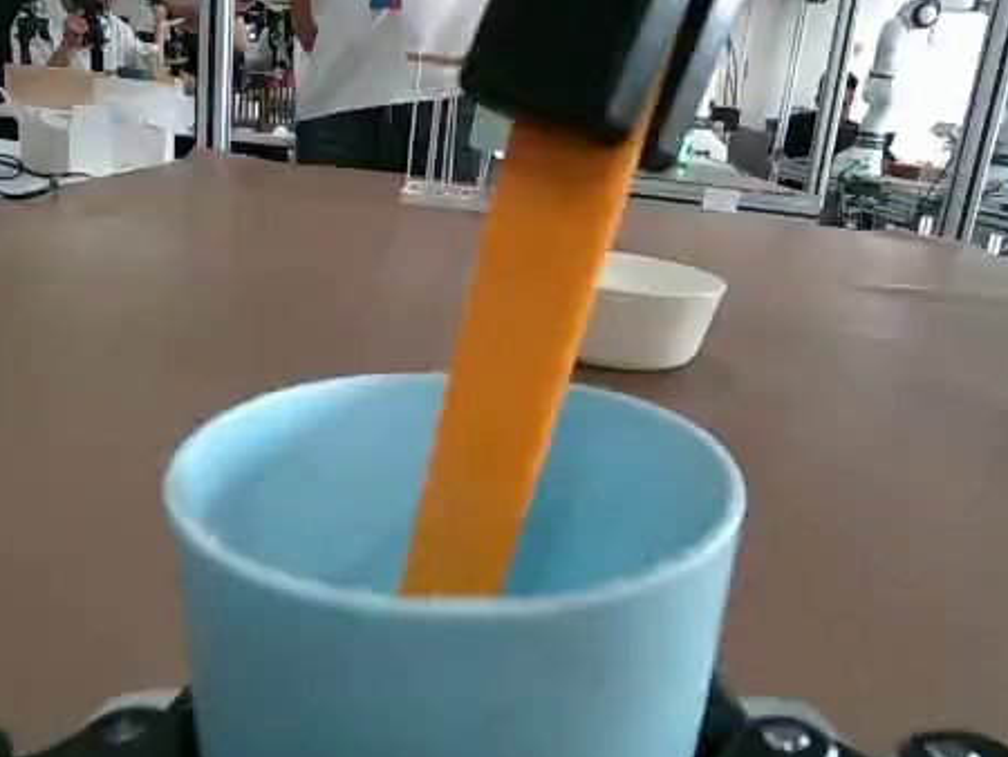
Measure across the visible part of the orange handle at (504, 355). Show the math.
Physical size ~ 1.5 cm
Endpoints: (456, 341), (571, 376)
Apparent size = sqrt((571 - 456)**2 + (376 - 341)**2) = 120 px
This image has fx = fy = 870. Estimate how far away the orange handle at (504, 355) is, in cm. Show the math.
Distance from the camera = focal length * physical size / apparent size = 870 * 1.5 / 120 = 10.9 cm
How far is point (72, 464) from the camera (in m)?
0.289
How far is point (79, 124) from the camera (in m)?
1.023
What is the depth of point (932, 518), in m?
0.328
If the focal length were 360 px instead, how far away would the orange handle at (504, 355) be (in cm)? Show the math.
Distance from the camera = focal length * physical size / apparent size = 360 * 1.5 / 120 = 4.5 cm
